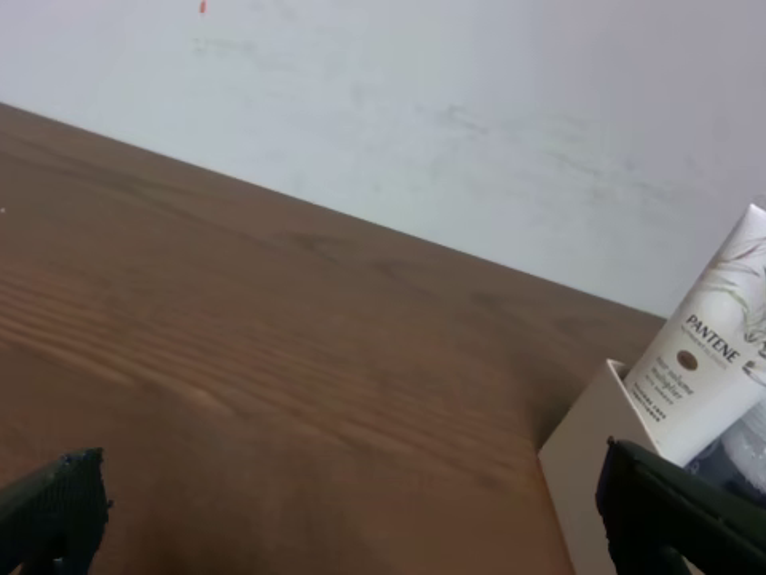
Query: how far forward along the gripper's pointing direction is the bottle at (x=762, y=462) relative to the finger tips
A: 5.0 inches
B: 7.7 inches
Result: A: 5.0 inches
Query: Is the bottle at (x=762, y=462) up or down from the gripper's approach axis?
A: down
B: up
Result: A: down
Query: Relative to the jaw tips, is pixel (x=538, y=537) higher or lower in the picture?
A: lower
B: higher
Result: A: lower
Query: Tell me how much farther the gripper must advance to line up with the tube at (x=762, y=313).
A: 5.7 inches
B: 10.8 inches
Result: A: 5.7 inches
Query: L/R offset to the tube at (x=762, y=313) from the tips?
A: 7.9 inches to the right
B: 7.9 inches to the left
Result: A: 7.9 inches to the right
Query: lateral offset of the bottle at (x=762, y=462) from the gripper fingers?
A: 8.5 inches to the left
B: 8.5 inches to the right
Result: B: 8.5 inches to the right
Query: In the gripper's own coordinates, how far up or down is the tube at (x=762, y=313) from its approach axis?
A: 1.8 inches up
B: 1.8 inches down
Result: B: 1.8 inches down
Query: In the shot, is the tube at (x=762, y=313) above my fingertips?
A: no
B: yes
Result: B: yes
